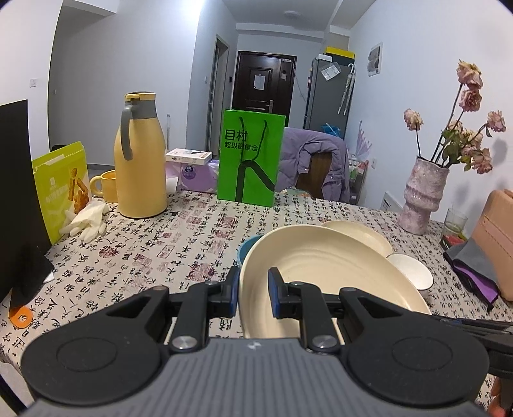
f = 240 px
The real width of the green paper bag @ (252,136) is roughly 17 cm.
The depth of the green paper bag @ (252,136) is 64 cm.
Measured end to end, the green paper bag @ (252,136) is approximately 26 cm.
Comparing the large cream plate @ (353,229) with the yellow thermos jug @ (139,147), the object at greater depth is the large cream plate.
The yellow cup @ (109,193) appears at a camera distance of 61 cm.
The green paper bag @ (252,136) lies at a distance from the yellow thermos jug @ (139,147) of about 30 cm.
